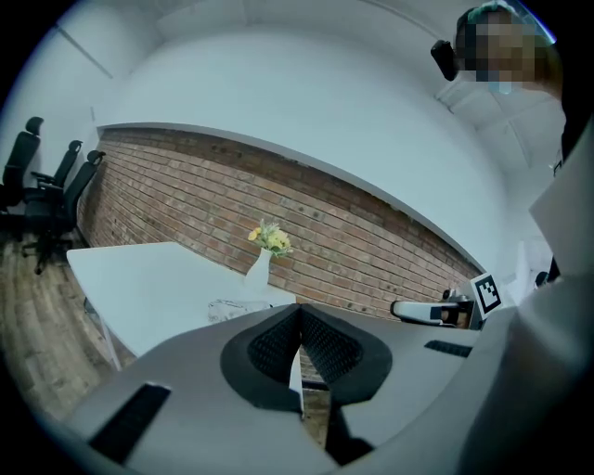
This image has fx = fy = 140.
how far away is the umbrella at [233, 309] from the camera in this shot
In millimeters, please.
343 mm
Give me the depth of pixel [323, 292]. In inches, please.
29.0 in
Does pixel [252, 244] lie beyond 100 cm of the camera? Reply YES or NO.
NO
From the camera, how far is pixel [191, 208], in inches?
27.2 in
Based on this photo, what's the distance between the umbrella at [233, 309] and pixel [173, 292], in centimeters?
21.2 cm
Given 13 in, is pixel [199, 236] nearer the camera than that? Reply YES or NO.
NO
